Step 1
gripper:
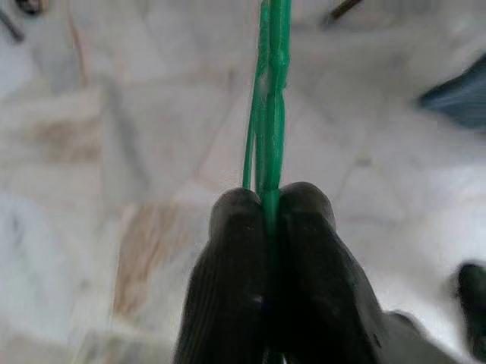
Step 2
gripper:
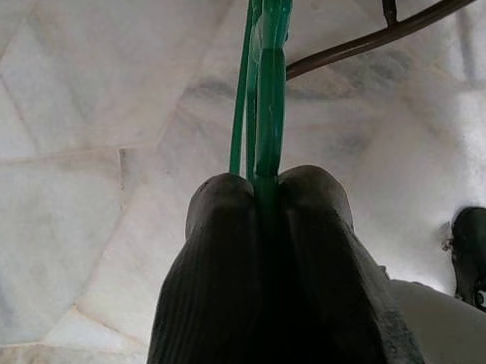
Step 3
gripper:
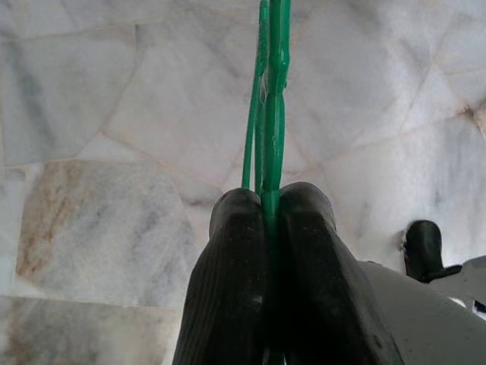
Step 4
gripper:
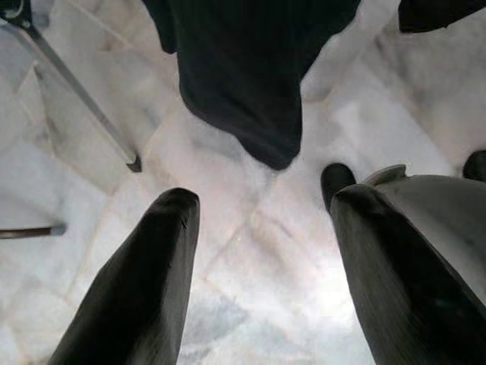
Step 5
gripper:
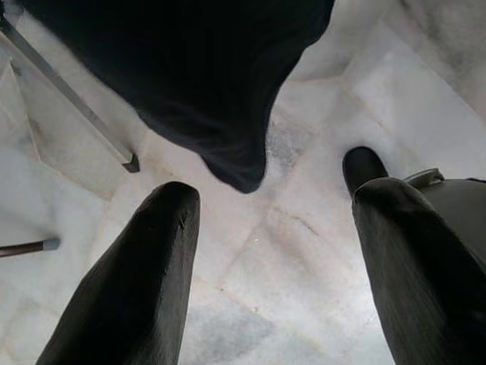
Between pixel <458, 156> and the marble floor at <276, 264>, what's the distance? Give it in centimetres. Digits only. 37.4
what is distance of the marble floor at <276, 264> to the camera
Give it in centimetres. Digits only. 68.0
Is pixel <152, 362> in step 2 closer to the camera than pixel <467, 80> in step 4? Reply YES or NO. YES
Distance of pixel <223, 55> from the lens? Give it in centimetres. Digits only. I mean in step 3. 70.8
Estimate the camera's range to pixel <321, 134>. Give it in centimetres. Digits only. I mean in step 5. 63.2
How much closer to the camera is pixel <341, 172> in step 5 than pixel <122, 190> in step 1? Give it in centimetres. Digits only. 14.4
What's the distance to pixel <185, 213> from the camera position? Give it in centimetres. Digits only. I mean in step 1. 73.0
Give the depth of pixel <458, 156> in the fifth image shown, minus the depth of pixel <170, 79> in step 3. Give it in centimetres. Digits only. -11.2
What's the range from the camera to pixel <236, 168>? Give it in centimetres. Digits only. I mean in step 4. 65.7
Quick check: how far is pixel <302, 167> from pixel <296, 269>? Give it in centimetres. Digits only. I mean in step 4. 22.1
